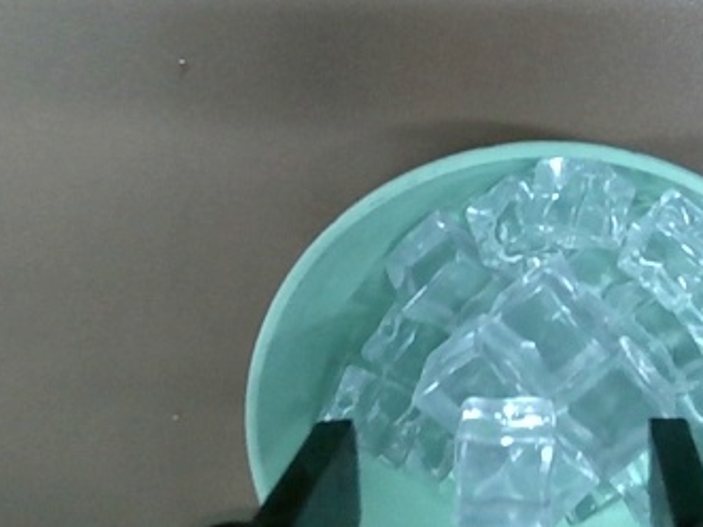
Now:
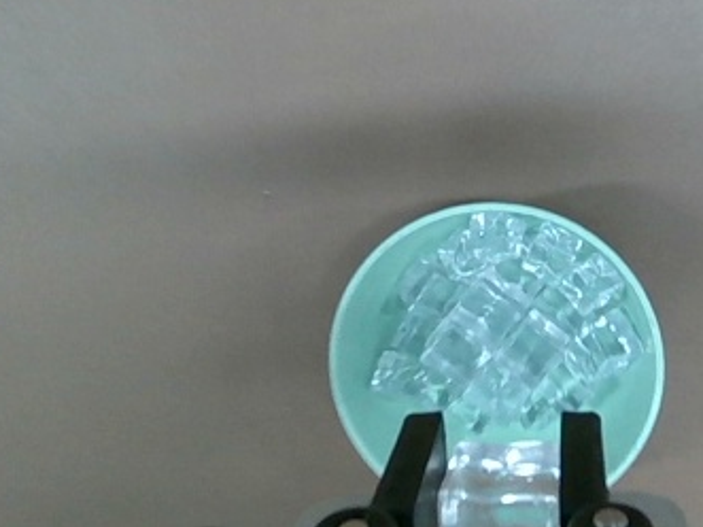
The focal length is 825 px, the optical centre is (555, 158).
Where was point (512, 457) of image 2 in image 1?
moved
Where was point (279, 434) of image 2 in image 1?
[159, 458]
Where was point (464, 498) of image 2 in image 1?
moved
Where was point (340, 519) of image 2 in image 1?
on the gripper
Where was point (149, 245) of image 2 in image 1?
out of view
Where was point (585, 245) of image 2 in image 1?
out of view
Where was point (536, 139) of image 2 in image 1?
[658, 38]
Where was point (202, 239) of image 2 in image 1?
[61, 127]
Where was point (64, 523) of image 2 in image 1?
out of view
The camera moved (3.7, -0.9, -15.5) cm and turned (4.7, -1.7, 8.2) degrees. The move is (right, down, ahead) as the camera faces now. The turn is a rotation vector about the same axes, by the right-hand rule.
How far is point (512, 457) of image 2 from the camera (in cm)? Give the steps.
In image 1: it moved, so can't triangulate
Depth ≈ 16.0 cm
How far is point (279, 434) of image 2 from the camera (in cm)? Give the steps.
In image 1: (159, 458)
Lens distortion: small
With the camera's turn undone = (159, 458) rotated by (-4.7, 1.7, -8.2) degrees = (227, 586)
Parallax in y = 586 - 434 = 152 px
Pixels from centre = 586 - 158 = 428 px
Depth = (focal length * move down - pixels from centre * move ahead) / parallax = (825 * (-0.9) - 428 * (-15.5)) / 152 = (-742.5 - (-6634)) / 152 = 5891.5 / 152 = 38.8 cm
